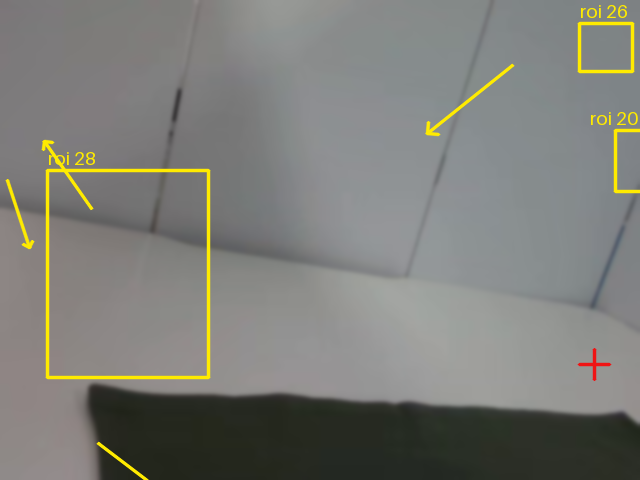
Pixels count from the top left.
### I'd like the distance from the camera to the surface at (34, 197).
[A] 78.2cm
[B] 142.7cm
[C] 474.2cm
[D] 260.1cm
A

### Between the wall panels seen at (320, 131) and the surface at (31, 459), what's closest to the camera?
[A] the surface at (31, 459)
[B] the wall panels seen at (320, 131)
A

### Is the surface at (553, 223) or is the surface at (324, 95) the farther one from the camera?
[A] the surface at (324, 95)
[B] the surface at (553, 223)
B

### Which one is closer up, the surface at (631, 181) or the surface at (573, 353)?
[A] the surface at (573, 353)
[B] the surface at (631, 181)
A

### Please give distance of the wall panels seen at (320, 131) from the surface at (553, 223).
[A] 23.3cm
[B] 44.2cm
B

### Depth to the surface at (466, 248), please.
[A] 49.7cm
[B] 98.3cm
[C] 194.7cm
B

